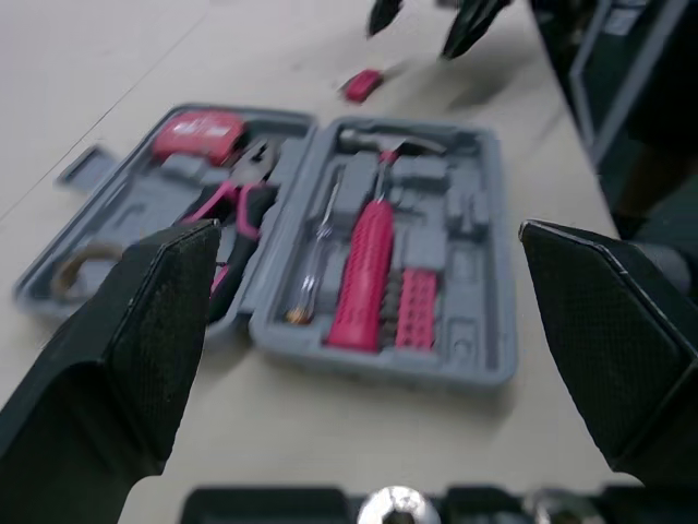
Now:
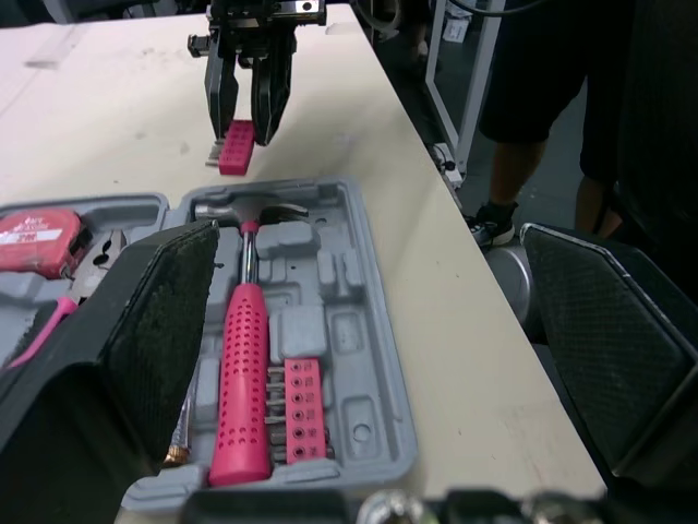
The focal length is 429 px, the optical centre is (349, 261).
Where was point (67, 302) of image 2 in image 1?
[226, 187]
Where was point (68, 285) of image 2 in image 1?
[228, 174]
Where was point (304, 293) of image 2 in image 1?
[430, 220]
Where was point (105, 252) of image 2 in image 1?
[259, 155]
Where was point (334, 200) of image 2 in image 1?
[470, 148]
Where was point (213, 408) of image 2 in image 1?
[334, 295]
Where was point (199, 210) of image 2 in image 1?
[344, 134]
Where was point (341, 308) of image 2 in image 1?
[462, 242]
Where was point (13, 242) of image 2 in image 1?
[190, 132]
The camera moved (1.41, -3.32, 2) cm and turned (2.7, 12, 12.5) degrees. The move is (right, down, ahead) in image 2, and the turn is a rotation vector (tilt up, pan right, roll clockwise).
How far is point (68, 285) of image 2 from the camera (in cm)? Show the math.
In image 1: (228, 174)
Lens distortion: small
Without the rotation = (228, 174) rotated by (-2.7, -12, -12.5) degrees = (110, 229)
Disparity in y = 229 - 285 = -56 px
Pixels from centre = 229 - 261 = -32 px
Depth = (focal length · move down - pixels from centre · move ahead) / disparity = (429 · (-3.32) - (-32) · 2) / (-56) = (-1424.28 - (-64)) / (-56) = -1360.28 / (-56) = 24.3 cm
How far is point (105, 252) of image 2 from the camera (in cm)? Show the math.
In image 1: (259, 155)
Lens distortion: small
Without the rotation = (259, 155) rotated by (-2.7, -12, -12.5) degrees = (141, 203)
Disparity in y = 203 - 252 = -49 px
Pixels from centre = 203 - 261 = -58 px
Depth = (focal length · move down - pixels from centre · move ahead) / disparity = (429 · (-3.32) - (-58) · 2) / (-49) = (-1424.28 - (-116)) / (-49) = -1308.28 / (-49) = 26.7 cm
